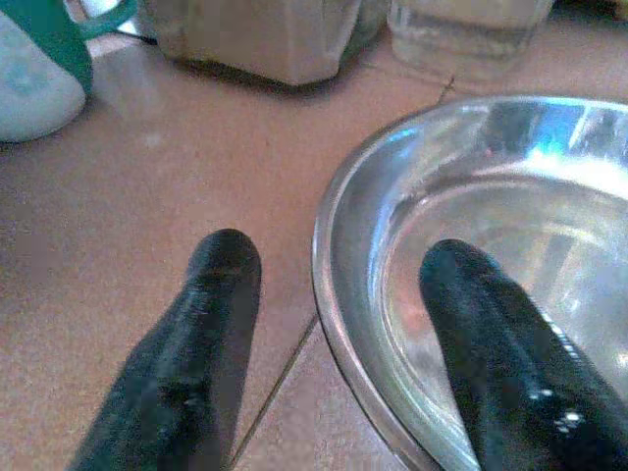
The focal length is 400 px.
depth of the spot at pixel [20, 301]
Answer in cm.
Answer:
Approx. 14.7 cm.
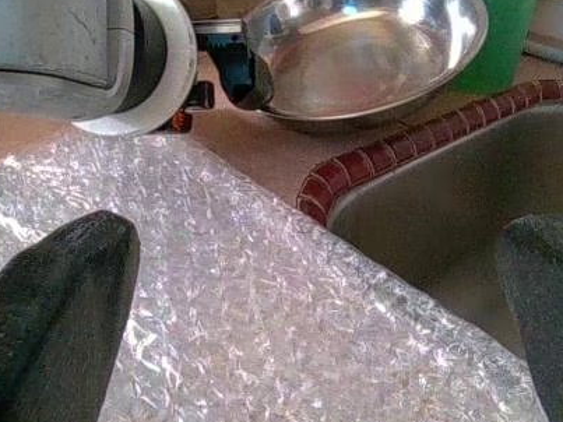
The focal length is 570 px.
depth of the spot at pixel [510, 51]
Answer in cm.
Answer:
Approx. 37.8 cm.
